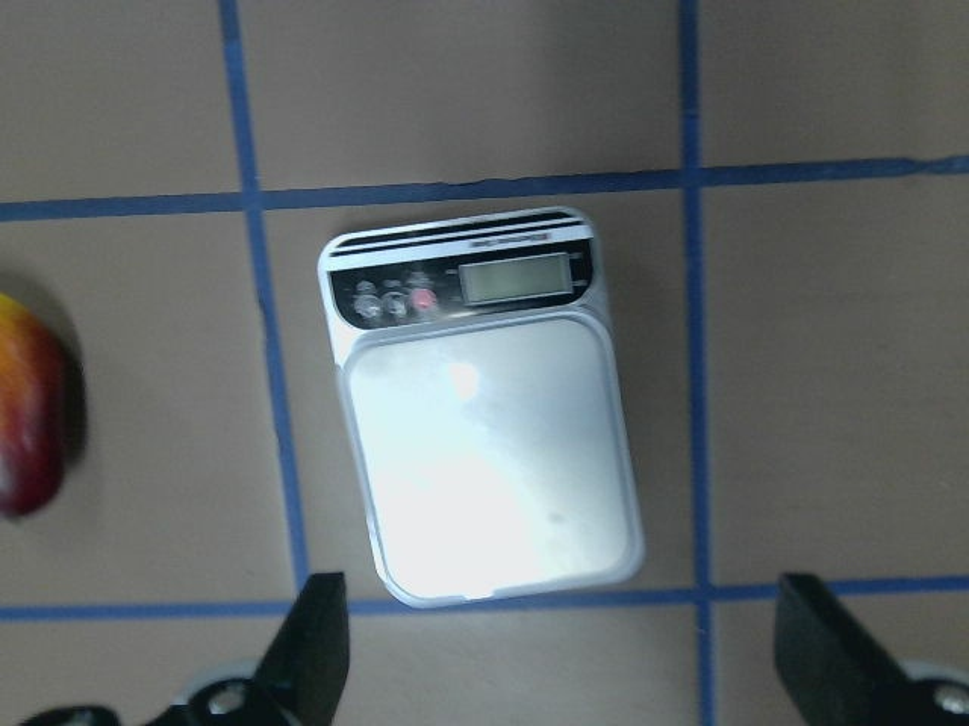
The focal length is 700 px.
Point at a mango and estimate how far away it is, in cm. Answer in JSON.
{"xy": [32, 354], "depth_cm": 37.0}
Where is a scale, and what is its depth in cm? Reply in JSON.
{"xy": [470, 324], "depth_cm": 36.3}
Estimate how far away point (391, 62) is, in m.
0.37
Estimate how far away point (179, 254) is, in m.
0.39
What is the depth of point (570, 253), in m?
0.36
